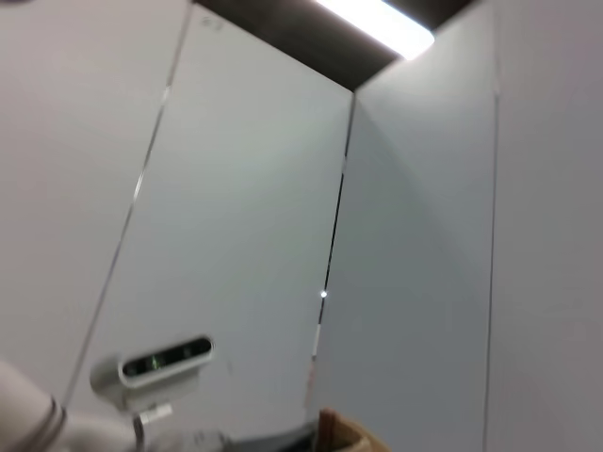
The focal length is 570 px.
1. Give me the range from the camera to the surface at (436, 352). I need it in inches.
Roughly 31.5 inches
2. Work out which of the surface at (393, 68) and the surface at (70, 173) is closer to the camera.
The surface at (70, 173)
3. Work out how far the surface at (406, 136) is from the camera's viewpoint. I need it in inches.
Roughly 41.0 inches
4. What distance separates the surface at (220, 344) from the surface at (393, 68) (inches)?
Roughly 25.3 inches
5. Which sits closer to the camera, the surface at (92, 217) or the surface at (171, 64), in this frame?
The surface at (92, 217)
